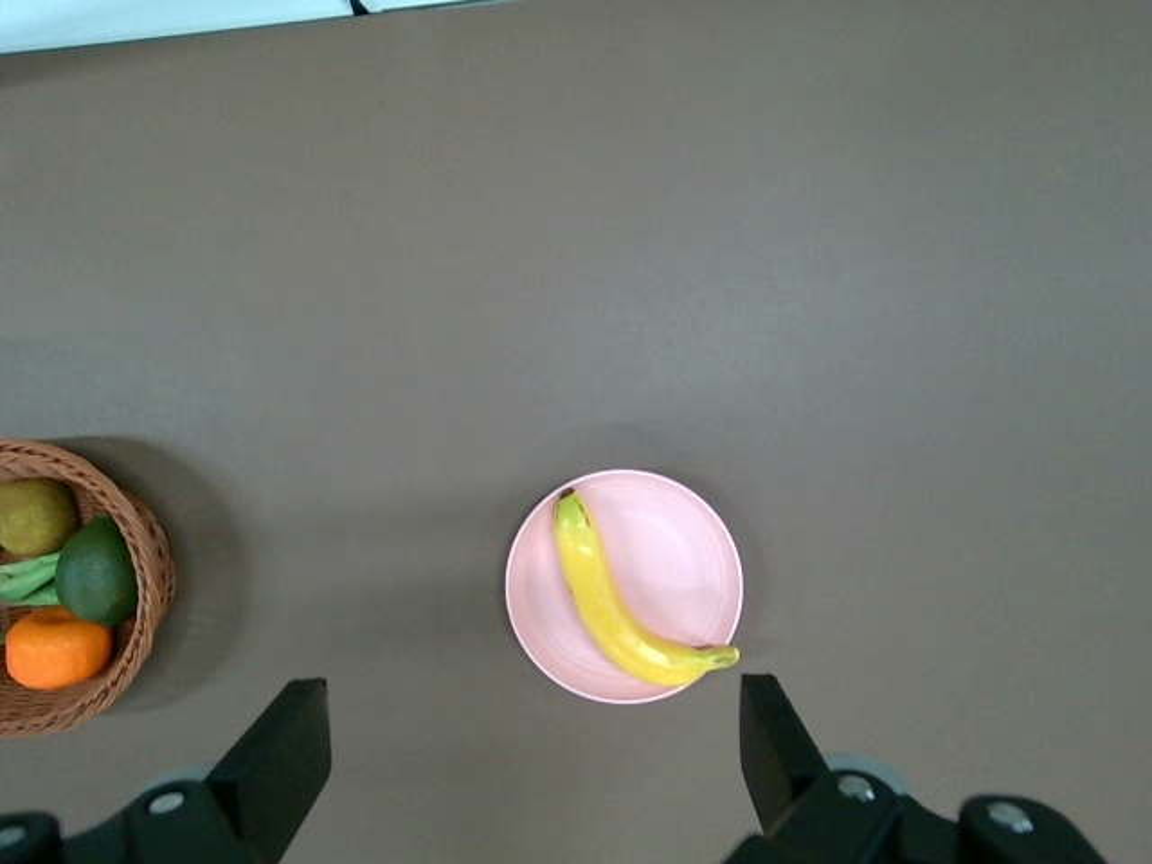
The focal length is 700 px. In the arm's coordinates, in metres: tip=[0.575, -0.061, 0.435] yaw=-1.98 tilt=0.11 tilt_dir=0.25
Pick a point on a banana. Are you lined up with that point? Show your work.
Banana: at (612, 611)
Spot straight below the gripper: (598, 491)
Gap right in the image ≈ 0.012 m
Gap up in the image ≈ -0.094 m
Image right, in the arm's axes = (cos(yaw), sin(yaw)) = (cos(-1.98), sin(-1.98)) = (-0.398, -0.917)
Image up, in the arm's axes = (-sin(yaw), cos(yaw)) = (0.917, -0.398)
Move = gap right * image right + gap up * image up = 0.012 * (-0.398, -0.917) + (-0.094) * (0.917, -0.398) = (-0.091, 0.026) m
New position = tip + move = (0.575, -0.061) + (-0.091, 0.026) = (0.484, -0.035) m
Distance to move = sqrt((-0.091)^2 + 0.026^2) = 0.095 m
Lined up (within 0.02 m)? 0.095 >= 0.02, so no
